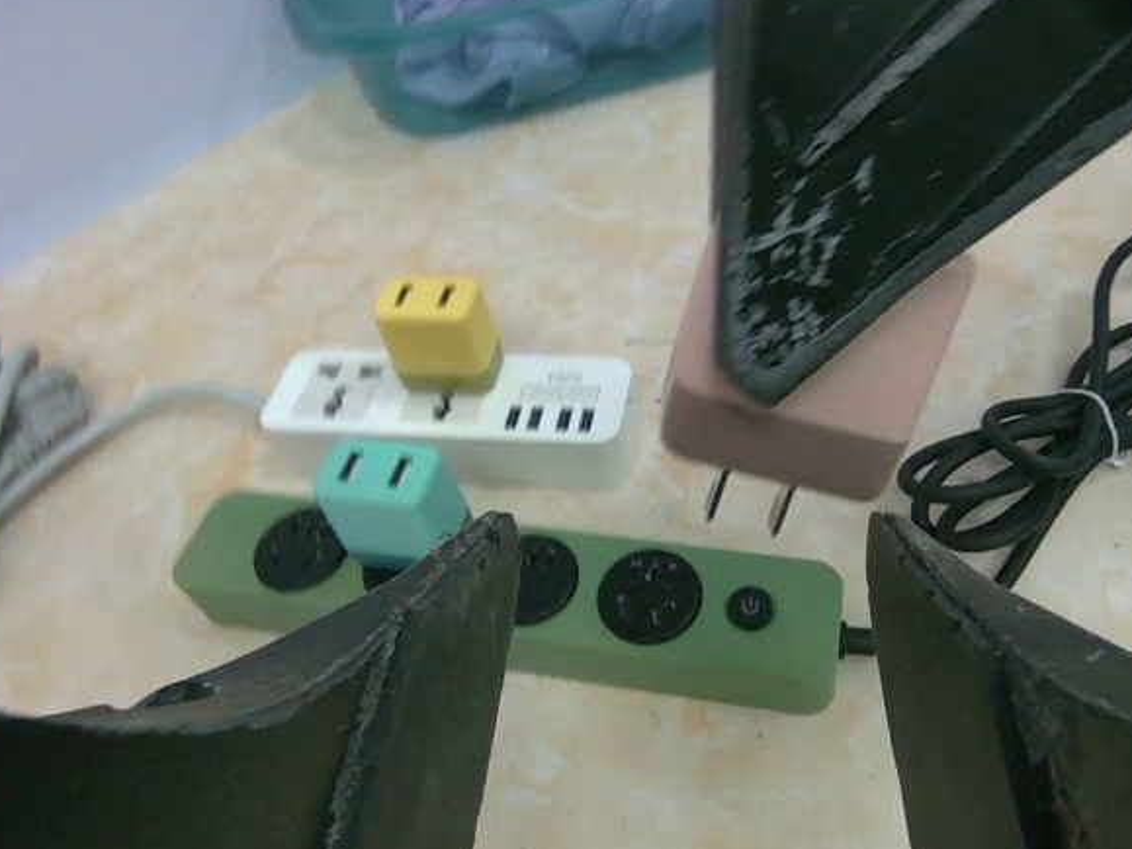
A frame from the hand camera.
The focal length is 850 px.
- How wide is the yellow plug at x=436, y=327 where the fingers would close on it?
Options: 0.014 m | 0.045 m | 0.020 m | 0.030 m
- 0.045 m
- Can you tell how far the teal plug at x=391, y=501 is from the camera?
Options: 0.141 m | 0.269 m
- 0.269 m
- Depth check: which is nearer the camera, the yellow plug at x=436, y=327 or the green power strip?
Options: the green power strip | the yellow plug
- the green power strip
